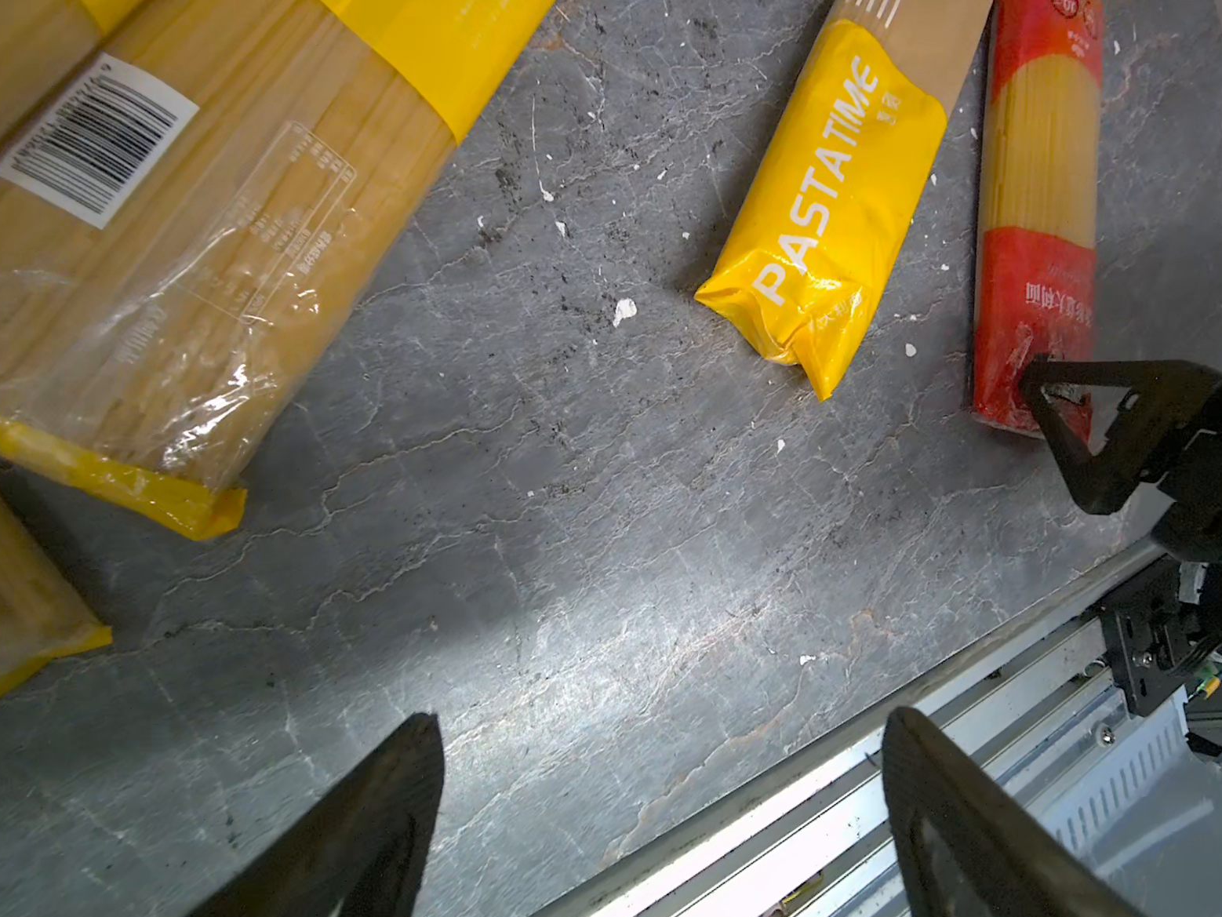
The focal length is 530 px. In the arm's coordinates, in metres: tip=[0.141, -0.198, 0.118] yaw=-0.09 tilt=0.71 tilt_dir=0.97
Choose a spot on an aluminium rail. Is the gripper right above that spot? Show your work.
Aluminium rail: at (852, 806)
Spot straight below the gripper: (543, 635)
Error right in the picture ≈ 0.143 m
Error up in the picture ≈ -0.082 m
Picture right, in the arm's axes = (cos(yaw), sin(yaw)) = (cos(-0.09), sin(-0.09)) = (0.996, -0.090)
Picture up, in the arm's axes = (-sin(yaw), cos(yaw)) = (0.090, 0.996)
Move = error right × picture right + error up × picture up = 0.143 × (0.996, -0.090) + (-0.082) × (0.090, 0.996) = (0.135, -0.095) m
Goal = tip + move = (0.141, -0.198) + (0.135, -0.095) = (0.276, -0.293) m
Distance to move = √(0.135² + (-0.095)²) = 0.165 m
Lined up (within 0.02 m)? 0.165 ≥ 0.02, so no
